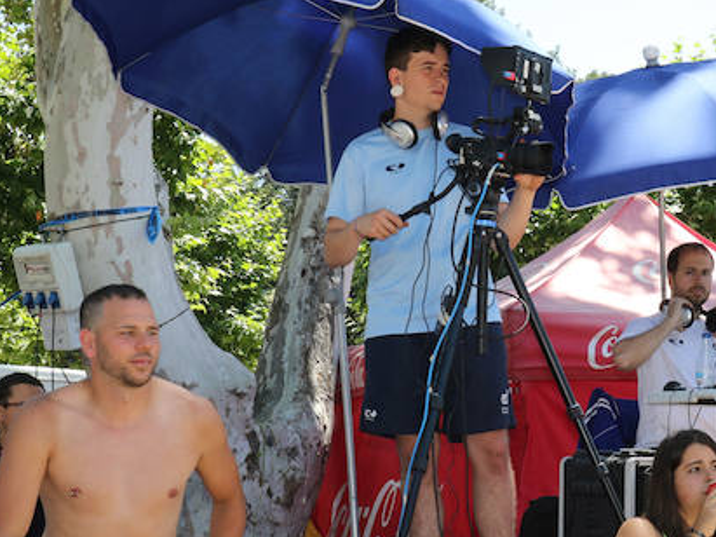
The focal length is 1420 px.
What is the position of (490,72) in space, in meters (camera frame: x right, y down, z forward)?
(0.43, -0.64, 4.65)

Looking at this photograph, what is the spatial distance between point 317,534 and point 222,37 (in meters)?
3.72

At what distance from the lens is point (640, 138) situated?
6.55m

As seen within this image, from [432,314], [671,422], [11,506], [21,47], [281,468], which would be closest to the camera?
[11,506]

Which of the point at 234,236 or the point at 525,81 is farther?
the point at 234,236

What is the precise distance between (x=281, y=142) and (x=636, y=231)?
170 inches

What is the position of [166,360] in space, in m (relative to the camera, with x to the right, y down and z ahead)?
(-1.03, 0.50, 7.77)

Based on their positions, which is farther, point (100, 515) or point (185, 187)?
point (185, 187)

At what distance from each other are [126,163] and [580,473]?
3139 millimetres

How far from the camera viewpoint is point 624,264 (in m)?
10.1

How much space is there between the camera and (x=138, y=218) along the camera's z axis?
24.9 feet

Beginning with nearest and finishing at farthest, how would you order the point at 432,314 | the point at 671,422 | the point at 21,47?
the point at 432,314 → the point at 671,422 → the point at 21,47

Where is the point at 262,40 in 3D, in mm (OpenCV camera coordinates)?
(-432, -1037, 6627)

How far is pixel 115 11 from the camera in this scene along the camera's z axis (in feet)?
20.3

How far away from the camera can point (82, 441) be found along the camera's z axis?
4.15 meters

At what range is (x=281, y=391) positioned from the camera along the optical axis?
27.1 ft

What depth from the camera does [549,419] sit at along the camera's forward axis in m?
8.45

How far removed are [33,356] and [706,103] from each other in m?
14.3

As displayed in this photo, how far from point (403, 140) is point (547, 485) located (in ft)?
12.7

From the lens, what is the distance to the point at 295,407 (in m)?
8.18

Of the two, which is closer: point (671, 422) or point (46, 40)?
point (671, 422)

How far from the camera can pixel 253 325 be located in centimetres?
2028

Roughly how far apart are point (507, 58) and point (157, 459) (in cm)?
169
